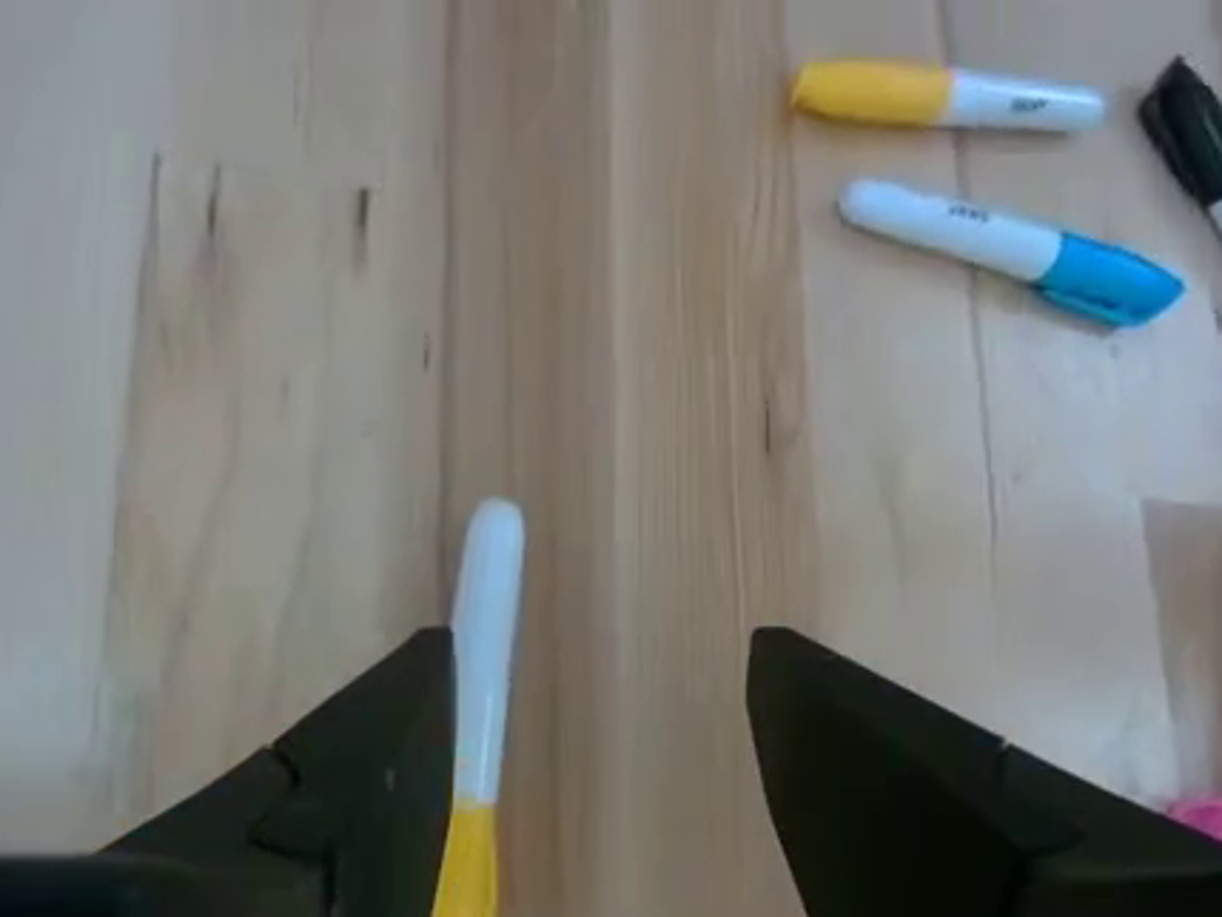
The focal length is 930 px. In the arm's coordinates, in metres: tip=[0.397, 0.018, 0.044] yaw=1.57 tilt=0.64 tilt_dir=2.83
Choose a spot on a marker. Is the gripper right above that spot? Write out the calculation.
Marker: pixel (1100, 280)
Going straight down, the gripper lands at: (514, 703)
Offset right in the image ≈ 0.136 m
Offset up in the image ≈ 0.096 m
Image right, in the arm's axes = (cos(yaw), sin(yaw)) = (cos(1.57), sin(1.57)) = (0.001, 1.000)
Image up, in the arm's axes = (-sin(yaw), cos(yaw)) = (-1.000, 0.001)
Move = offset right · image right + offset up · image up = 0.136 · (0.001, 1.000) + 0.096 · (-1.000, 0.001) = (-0.096, 0.136) m
New position = tip + move = (0.397, 0.018) + (-0.096, 0.136) = (0.301, 0.154) m
Distance to move = √((-0.096)² + 0.136²) = 0.166 m
Lined up (within 0.02 m)? 0.166 ≥ 0.02, so no
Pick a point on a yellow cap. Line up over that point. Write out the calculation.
Yellow cap: pixel (853, 89)
Going straight down, the gripper lands at: (514, 703)
Offset right in the image ≈ 0.076 m
Offset up in the image ≈ 0.135 m
Image right, in the arm's axes = (cos(yaw), sin(yaw)) = (cos(1.57), sin(1.57)) = (0.001, 1.000)
Image up, in the arm's axes = (-sin(yaw), cos(yaw)) = (-1.000, 0.001)
Move = offset right · image right + offset up · image up = 0.076 · (0.001, 1.000) + 0.135 · (-1.000, 0.001) = (-0.135, 0.076) m
New position = tip + move = (0.397, 0.018) + (-0.135, 0.076) = (0.262, 0.094) m
Distance to move = √((-0.135)² + 0.076²) = 0.155 m
Lined up before the move (within 0.02 m)? 0.155 ≥ 0.02, so no
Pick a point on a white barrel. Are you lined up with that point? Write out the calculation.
White barrel: pixel (987, 237)
Going straight down, the gripper lands at: (514, 703)
Offset right in the image ≈ 0.106 m
Offset up in the image ≈ 0.103 m
Image right, in the arm's axes = (cos(yaw), sin(yaw)) = (cos(1.57), sin(1.57)) = (0.001, 1.000)
Image up, in the arm's axes = (-sin(yaw), cos(yaw)) = (-1.000, 0.001)
Move = offset right · image right + offset up · image up = 0.106 · (0.001, 1.000) + 0.103 · (-1.000, 0.001) = (-0.103, 0.106) m
New position = tip + move = (0.397, 0.018) + (-0.103, 0.106) = (0.294, 0.124) m
Distance to move = √((-0.103)² + 0.106²) = 0.148 m
Lined up (within 0.02 m)? 0.148 ≥ 0.02, so no
